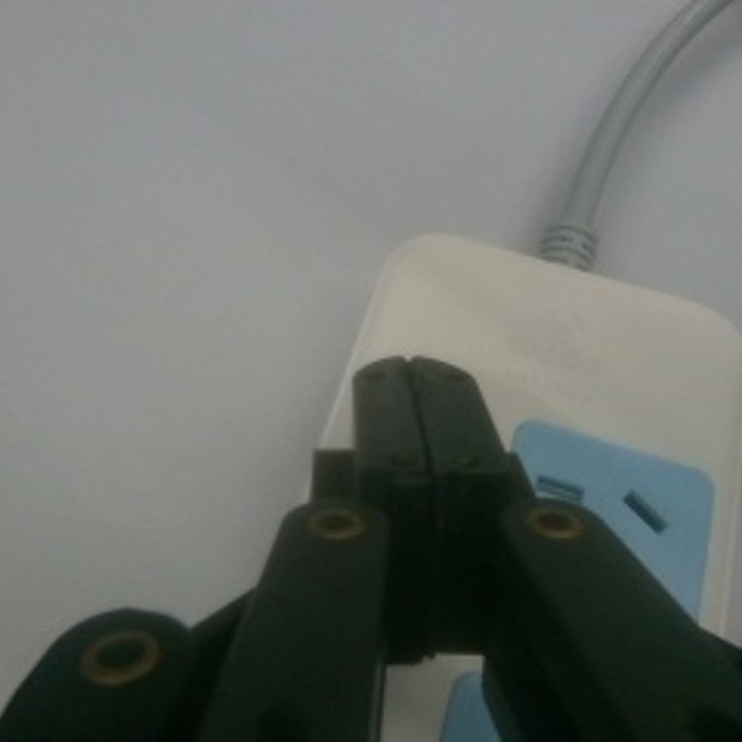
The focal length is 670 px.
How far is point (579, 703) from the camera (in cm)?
5.3
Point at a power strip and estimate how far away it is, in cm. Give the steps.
Pixel: (607, 363)
Endpoints: (370, 309), (736, 482)
Span in pixels = sqrt((736 - 370)^2 + (482 - 309)^2) = 405 px
Actual span: about 7.0 cm
Depth = focal length * actual span / span in pixels = 670 * 7.0 / 405 = 11.6 cm
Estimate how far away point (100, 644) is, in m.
0.057
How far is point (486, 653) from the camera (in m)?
0.077
